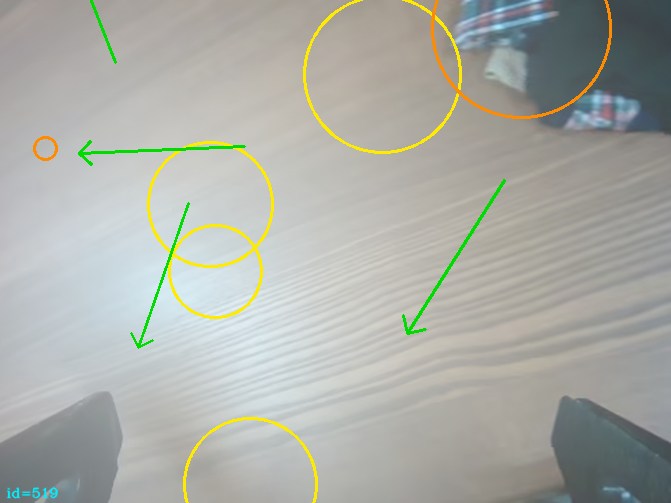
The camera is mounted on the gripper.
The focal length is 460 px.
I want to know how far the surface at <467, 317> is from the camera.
0.362 meters
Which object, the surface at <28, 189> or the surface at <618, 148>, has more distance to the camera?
the surface at <28, 189>
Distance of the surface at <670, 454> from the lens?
0.066 meters
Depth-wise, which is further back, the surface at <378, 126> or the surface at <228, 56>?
the surface at <228, 56>
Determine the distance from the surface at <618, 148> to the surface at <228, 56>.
0.386 meters
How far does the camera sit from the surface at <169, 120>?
0.501 meters
